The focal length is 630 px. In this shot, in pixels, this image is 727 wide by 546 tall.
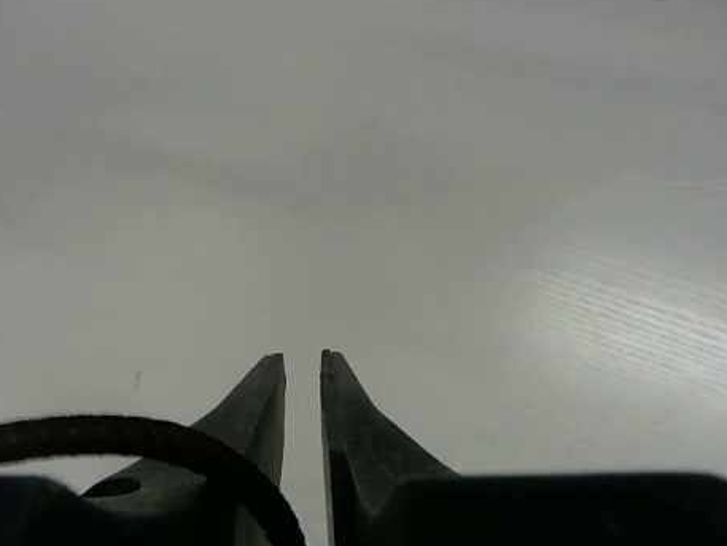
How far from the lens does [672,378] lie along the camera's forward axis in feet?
1.04

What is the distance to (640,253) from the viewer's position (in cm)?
33.5

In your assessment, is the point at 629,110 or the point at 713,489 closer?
the point at 713,489

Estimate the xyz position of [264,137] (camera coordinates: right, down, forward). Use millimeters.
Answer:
(-63, -86, 400)

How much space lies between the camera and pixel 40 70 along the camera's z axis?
0.46m

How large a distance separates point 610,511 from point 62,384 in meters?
0.41

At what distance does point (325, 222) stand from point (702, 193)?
0.20m

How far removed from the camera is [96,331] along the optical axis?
0.39m

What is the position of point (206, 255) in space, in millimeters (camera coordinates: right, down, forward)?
(-98, -11, 386)

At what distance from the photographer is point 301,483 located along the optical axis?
33.8 centimetres

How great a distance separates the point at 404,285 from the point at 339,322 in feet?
0.14

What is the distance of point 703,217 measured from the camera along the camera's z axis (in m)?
0.33

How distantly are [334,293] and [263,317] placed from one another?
0.148 feet

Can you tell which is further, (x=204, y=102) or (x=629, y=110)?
(x=204, y=102)

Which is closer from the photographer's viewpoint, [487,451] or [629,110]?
[487,451]

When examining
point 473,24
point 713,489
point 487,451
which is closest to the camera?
point 713,489

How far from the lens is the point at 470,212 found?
0.36m

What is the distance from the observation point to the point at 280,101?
0.41 meters

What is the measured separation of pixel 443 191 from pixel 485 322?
0.08 metres

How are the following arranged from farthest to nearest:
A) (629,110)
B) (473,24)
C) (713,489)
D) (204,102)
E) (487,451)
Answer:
(204,102)
(473,24)
(629,110)
(487,451)
(713,489)

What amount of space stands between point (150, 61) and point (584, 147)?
295 mm

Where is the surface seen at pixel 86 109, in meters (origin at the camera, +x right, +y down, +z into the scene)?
(-0.197, -0.117, 0.437)

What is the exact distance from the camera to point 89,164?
0.42m
